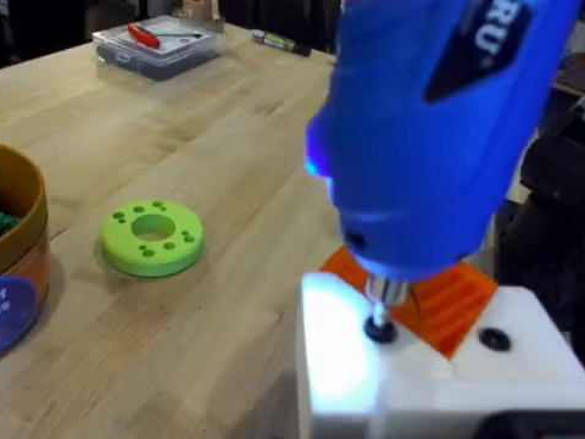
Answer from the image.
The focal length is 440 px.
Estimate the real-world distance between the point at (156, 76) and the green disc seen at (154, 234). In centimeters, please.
around 38.2 centimetres
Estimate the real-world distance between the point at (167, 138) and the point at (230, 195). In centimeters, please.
around 13.7 centimetres
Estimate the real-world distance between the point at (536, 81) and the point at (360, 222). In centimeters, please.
around 4.5 centimetres
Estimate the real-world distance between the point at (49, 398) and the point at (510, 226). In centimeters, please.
around 45.7 centimetres
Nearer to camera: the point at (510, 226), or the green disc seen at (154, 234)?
the green disc seen at (154, 234)
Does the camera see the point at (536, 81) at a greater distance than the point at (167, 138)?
no
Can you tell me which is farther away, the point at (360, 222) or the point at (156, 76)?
the point at (156, 76)
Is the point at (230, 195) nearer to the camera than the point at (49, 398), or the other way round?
the point at (49, 398)
